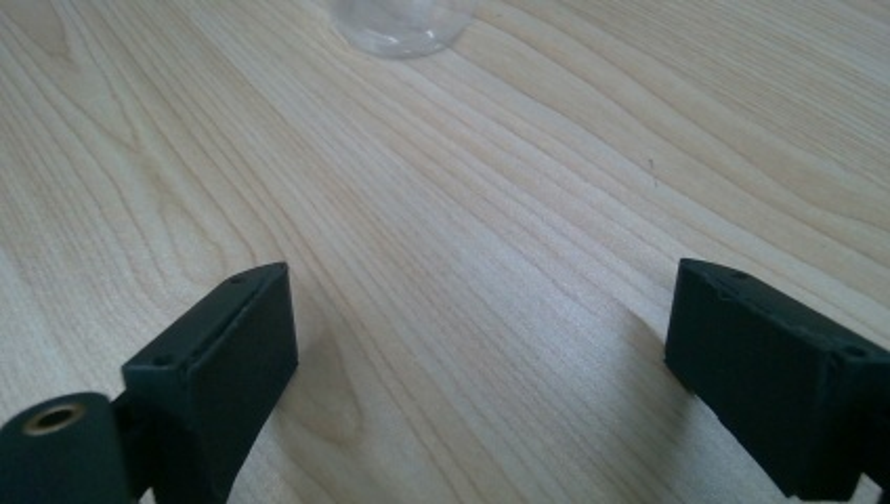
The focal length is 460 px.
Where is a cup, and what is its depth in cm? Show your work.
Location: (399, 24)
Endpoints: (338, 30), (462, 30)
Apparent size = 462 - 338 = 124 px
Real size ≈ 4.2 cm
Depth = focal length × real size / apparent size = 460 × 4.2 / 124 = 15.6 cm
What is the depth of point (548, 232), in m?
0.12
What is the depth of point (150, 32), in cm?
15.3
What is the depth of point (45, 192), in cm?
12.4
